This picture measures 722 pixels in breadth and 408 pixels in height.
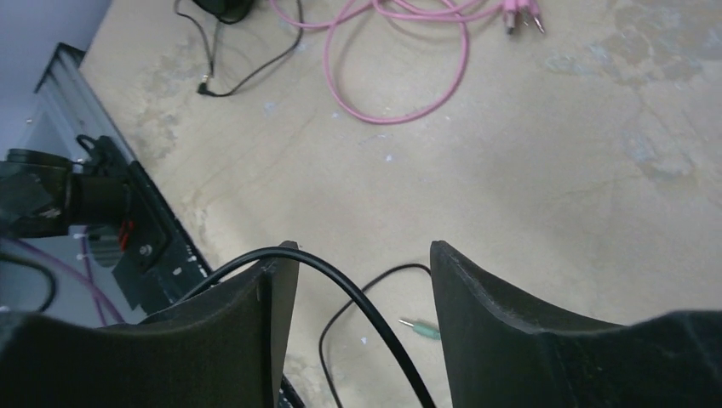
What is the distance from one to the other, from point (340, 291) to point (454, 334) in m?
0.25

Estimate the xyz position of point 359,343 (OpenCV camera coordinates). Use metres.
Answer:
(-0.008, 0.122, 0.337)

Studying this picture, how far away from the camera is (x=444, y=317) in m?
0.12

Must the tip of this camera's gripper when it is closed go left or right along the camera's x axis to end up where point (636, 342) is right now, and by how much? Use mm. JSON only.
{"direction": "right", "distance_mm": 32}

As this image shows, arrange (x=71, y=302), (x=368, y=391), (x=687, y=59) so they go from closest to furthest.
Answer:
(x=687, y=59)
(x=368, y=391)
(x=71, y=302)

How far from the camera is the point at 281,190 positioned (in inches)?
14.97

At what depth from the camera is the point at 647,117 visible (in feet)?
0.81

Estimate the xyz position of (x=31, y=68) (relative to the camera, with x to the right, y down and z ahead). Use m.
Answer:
(-0.522, -0.220, 0.566)

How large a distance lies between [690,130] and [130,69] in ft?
1.99

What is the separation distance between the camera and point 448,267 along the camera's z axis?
0.12 meters

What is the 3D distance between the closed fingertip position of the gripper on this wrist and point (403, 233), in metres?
0.17

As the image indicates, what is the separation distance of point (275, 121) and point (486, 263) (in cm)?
25.1

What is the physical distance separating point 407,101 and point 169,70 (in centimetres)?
32.6

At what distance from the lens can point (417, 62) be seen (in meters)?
0.32

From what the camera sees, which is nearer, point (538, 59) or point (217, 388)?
point (217, 388)

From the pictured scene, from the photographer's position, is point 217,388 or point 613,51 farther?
point 613,51

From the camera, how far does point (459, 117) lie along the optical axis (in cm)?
30.4

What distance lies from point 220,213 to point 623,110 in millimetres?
387

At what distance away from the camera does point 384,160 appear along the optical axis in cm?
33.1

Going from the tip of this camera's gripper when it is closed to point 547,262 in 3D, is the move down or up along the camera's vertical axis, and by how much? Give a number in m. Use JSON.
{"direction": "down", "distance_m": 0.023}

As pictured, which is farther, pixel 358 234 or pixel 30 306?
pixel 30 306

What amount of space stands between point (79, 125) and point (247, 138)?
0.33 meters

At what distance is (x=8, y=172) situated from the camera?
35.0 cm

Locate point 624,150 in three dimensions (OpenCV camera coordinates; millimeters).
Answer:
(178, -41, 253)

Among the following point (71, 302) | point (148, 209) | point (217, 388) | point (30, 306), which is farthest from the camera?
point (30, 306)

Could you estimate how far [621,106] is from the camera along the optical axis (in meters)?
0.26

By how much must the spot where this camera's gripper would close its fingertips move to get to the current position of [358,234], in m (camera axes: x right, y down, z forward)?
(-0.007, 0.007, 0.191)
